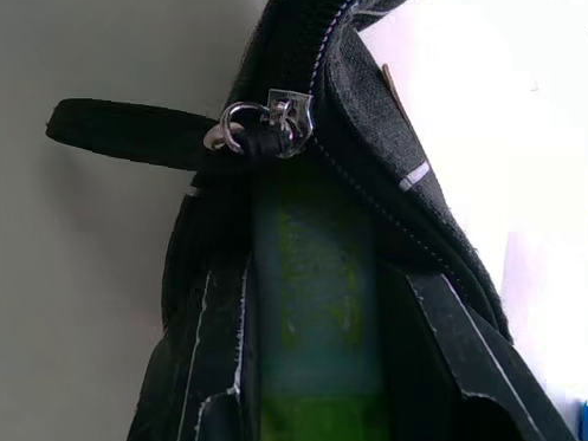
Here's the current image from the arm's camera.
Estimate the camera's range to the spot at pixel <191, 159>.
Answer:
Approx. 73 millimeters
Distance of the spot at pixel <336, 71> from the lens?
Answer:
Approx. 75 millimeters
Along the viewing direction, how far away is the spot at pixel <276, 414>?
Answer:
Approx. 74 millimeters
How far away from the viewer does the spot at pixel <361, 174> sit?
Answer:
Approx. 75 millimeters
What is the depth value of the spot at pixel <307, 209>?
Answer:
Approx. 78 millimeters
